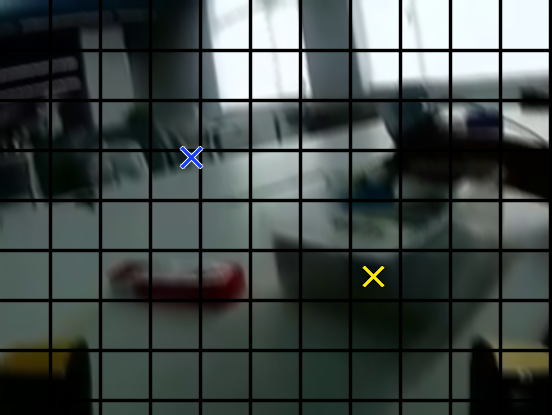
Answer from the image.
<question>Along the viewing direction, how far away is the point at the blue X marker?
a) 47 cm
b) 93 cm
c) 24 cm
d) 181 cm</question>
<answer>d</answer>
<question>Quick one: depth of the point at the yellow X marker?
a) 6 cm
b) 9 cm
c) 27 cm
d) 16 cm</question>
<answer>c</answer>
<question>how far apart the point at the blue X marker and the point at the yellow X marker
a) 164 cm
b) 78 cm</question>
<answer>a</answer>
